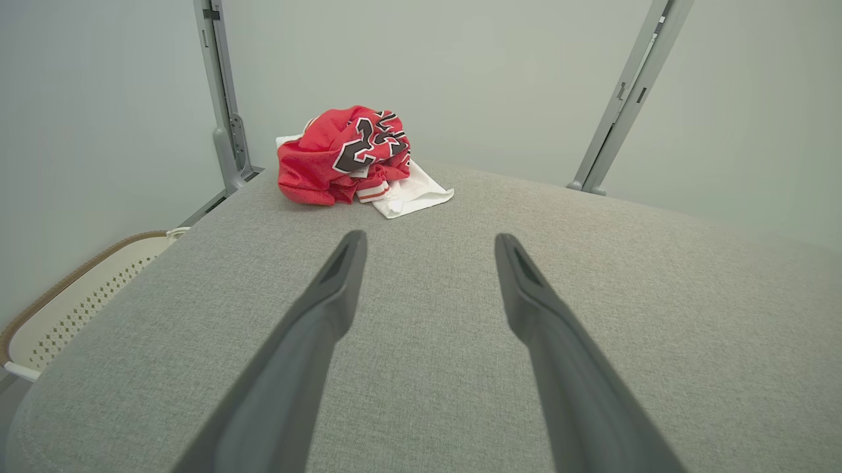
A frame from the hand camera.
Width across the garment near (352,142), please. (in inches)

Around 6.0in, I'd say.

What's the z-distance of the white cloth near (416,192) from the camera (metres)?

Approximately 0.413m.

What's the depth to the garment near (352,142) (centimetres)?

It's about 34.9cm away.

